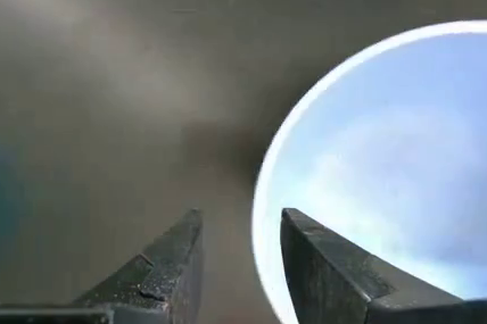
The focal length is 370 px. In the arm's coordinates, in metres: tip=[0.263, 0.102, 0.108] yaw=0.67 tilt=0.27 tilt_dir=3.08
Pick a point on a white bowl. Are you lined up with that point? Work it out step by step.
White bowl: pixel (423, 156)
Going straight down, the gripper lands at: (262, 199)
Gap right in the picture ~ 0.080 m
Gap up in the picture ~ 0.009 m
Picture right, in the arm's axes = (cos(yaw), sin(yaw)) = (cos(0.67), sin(0.67)) = (0.784, 0.621)
Picture up, in the arm's axes = (-sin(yaw), cos(yaw)) = (-0.621, 0.784)
Move = gap right * picture right + gap up * picture up = 0.080 * (0.784, 0.621) + 0.009 * (-0.621, 0.784) = (0.057, 0.057) m
Goal = tip + move = (0.263, 0.102) + (0.057, 0.057) = (0.320, 0.159) m
Distance to move = sqrt(0.057**2 + 0.057**2) = 0.081 m
Lined up (within 0.02 m)? 0.081 >= 0.02, so no
